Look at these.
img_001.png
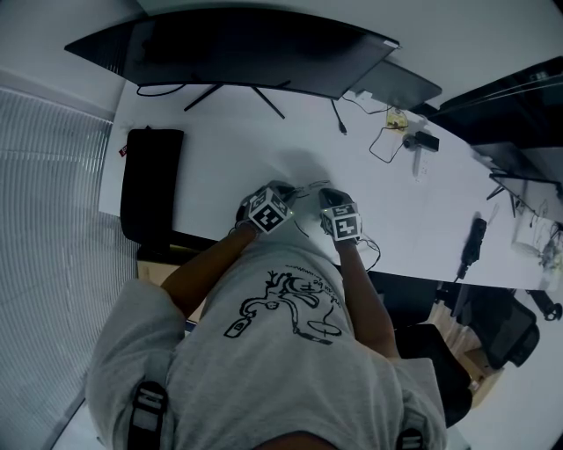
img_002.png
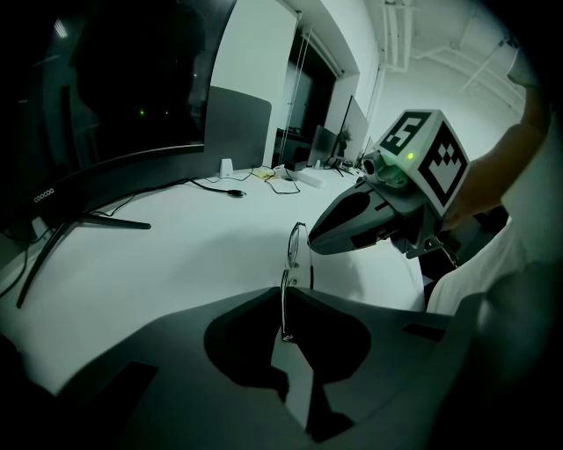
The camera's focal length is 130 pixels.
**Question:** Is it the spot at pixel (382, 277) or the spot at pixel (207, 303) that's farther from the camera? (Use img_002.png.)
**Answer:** The spot at pixel (382, 277) is the farther one.

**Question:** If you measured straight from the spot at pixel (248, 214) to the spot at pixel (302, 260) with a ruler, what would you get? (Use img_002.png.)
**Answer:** About 0.141 m.

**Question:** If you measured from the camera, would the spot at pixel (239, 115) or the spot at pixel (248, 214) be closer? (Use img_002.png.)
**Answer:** That's the spot at pixel (248, 214).

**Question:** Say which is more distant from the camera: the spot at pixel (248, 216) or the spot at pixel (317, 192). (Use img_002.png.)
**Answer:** the spot at pixel (317, 192)

